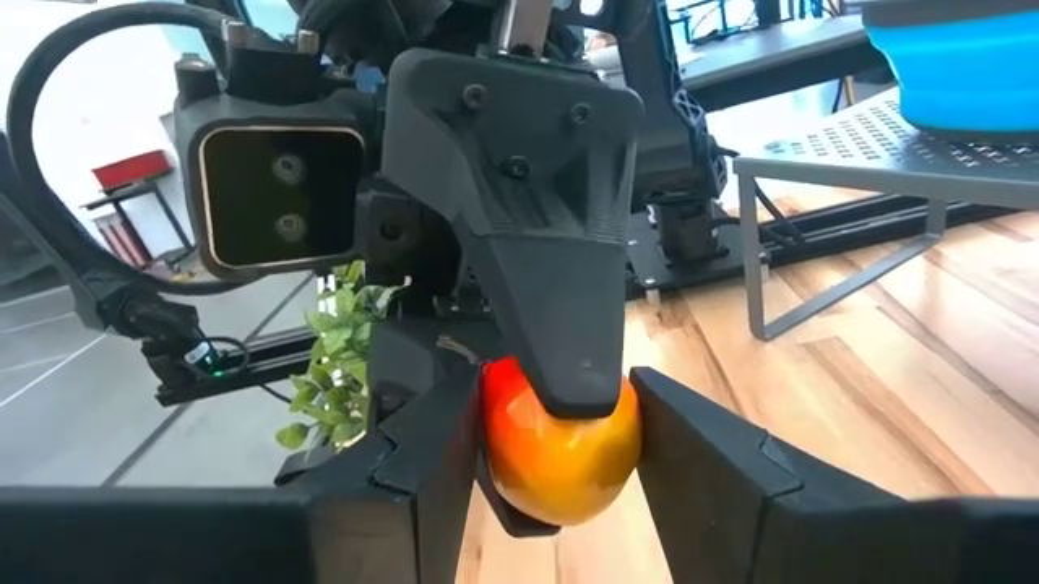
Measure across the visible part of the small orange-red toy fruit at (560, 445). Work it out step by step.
Real span ≈ 2.7 cm
Edges: (483, 433), (638, 459)
Apparent span = √((638 − 483)² + (459 − 433)²) = 157 px
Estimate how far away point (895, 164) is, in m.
0.276
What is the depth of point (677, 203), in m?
0.516
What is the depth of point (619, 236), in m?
0.107
